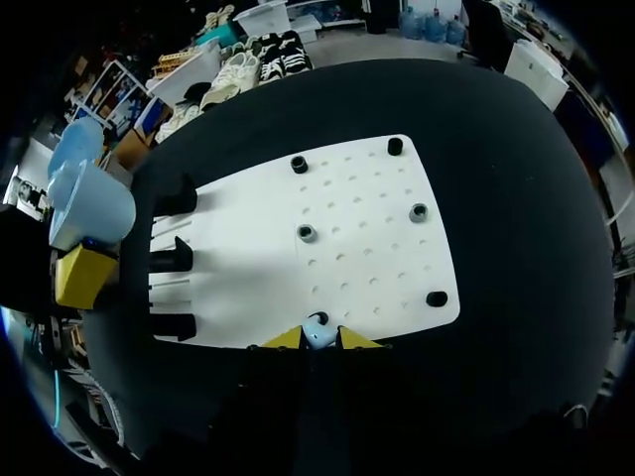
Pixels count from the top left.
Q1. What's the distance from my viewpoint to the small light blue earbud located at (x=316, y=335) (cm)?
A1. 10

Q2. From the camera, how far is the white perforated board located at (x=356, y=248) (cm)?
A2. 14

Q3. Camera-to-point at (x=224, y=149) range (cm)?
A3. 21

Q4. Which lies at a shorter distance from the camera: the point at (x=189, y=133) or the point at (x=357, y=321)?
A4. point at (x=357, y=321)

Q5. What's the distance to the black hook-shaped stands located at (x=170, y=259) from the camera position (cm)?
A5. 15

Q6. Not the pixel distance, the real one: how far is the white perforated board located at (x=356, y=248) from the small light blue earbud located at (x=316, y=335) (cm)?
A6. 7

